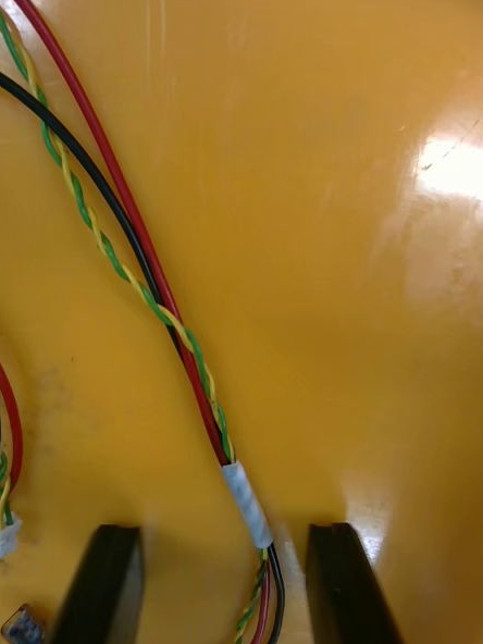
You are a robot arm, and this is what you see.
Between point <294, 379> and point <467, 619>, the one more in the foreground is point <294, 379>.
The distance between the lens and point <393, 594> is 0.11 m.
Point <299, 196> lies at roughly 0.08 m from the camera.
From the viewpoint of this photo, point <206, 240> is 0.08 m away.
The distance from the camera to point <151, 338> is 0.08 m.
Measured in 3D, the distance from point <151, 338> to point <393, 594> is 0.09 m.
